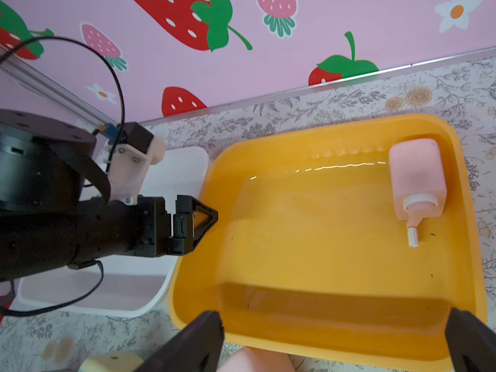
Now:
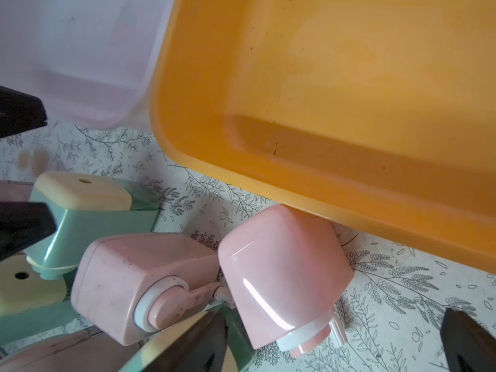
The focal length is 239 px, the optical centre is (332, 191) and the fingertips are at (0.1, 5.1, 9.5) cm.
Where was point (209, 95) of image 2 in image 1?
[204, 276]
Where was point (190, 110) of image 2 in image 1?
[192, 290]
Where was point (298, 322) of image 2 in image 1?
out of view
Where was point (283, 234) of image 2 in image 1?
[246, 366]
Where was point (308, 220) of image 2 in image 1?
[264, 354]
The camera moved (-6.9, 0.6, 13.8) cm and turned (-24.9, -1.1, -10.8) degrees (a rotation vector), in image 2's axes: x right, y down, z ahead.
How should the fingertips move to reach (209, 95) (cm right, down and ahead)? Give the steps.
Same point in image 1: (204, 276)
Lens distortion: small, but non-square pixels can throw off triangulation
Depth: about 22.1 cm
Right of the camera: about -11.5 cm
Down from the camera: about -8.3 cm
From the fingertips = (right, down, depth) - fingertips = (-11.5, -8.3, 22.1) - (0.1, 5.1, 9.5) = (-11.6, -13.4, 12.6) cm
Between the fingers? no
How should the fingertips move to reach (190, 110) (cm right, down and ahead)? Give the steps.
Same point in image 1: (192, 290)
Lens distortion: small, but non-square pixels can throw off triangulation
Depth: about 20.4 cm
Right of the camera: about -12.1 cm
Down from the camera: about -6.4 cm
From the fingertips = (right, down, depth) - fingertips = (-12.1, -6.4, 20.4) - (0.1, 5.1, 9.5) = (-12.2, -11.5, 10.9) cm
Between the fingers? no
